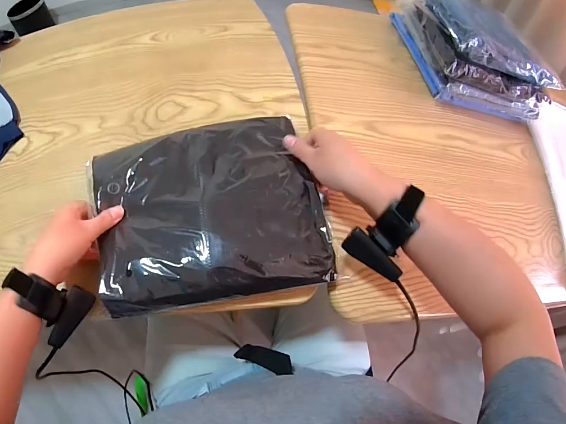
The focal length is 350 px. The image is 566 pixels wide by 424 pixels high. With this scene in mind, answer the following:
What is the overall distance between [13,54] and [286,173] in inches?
23.94

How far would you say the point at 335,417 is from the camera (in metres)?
0.211

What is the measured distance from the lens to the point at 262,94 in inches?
19.46

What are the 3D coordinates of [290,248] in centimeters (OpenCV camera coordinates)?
(0.8, 3.7, 35.4)

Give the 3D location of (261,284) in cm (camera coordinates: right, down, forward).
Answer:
(-2.1, 7.5, 35.4)

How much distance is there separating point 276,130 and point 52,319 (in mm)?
340

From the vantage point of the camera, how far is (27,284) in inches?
9.73

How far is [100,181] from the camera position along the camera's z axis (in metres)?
0.371

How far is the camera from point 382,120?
0.499 meters

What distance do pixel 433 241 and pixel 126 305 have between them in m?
0.315

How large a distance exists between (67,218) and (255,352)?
327 mm

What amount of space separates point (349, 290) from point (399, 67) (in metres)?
0.416

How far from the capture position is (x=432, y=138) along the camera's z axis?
1.657 feet

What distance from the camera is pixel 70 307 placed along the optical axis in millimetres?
284

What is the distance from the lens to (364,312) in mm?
390

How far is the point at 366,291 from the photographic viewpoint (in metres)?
0.398

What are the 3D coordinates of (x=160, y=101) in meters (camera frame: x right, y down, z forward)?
(-0.170, -0.168, 0.469)
